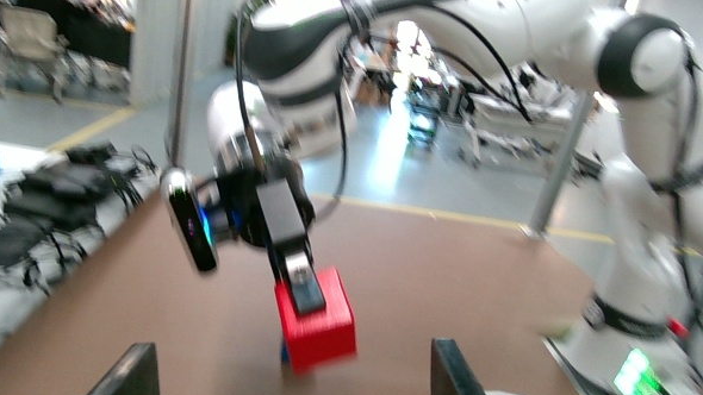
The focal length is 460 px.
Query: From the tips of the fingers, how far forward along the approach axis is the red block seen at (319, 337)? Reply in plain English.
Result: In the pointing direction, the distance still to close between the jaws and the red block seen at (319, 337) is 254 millimetres.
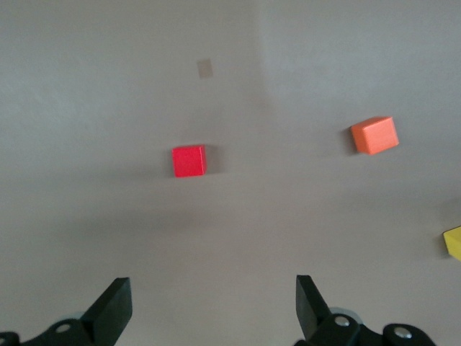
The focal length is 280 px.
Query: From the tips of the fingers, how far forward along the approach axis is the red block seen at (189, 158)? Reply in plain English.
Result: In the pointing direction, the distance still to close between the jaws and the red block seen at (189, 158) is 304 millimetres.
